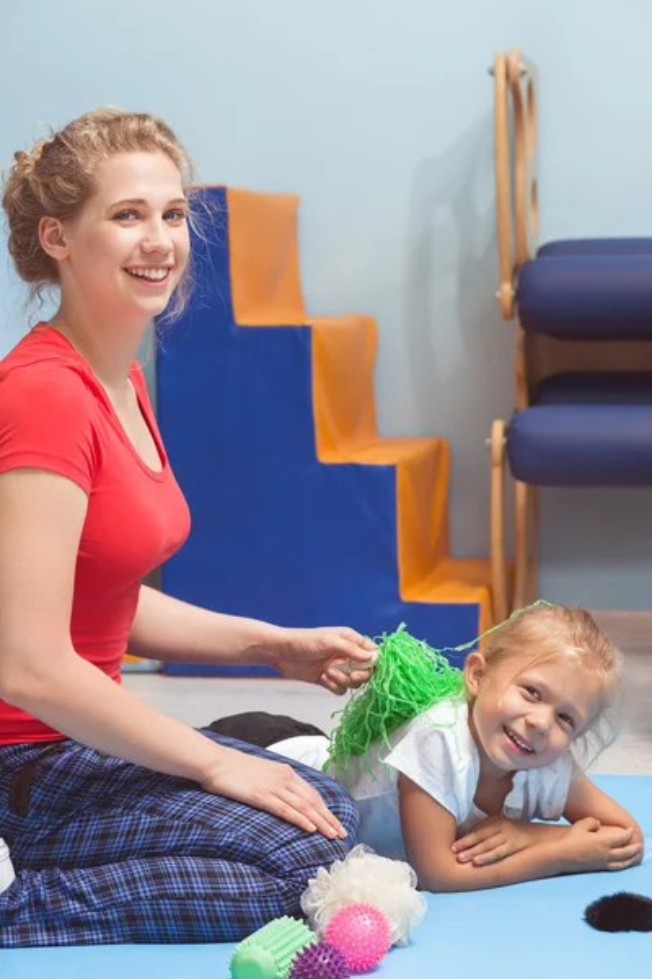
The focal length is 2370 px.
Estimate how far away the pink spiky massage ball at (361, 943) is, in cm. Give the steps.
Edges: (339, 909), (380, 963)
Actual size ~ 7.1 cm
Size in pixels = sqrt((380 - 339)**2 + (963 - 909)**2) = 68 px
Depth = focal length * actual size / size in pixels = 2370 * 7.1 / 68 = 247.5 cm
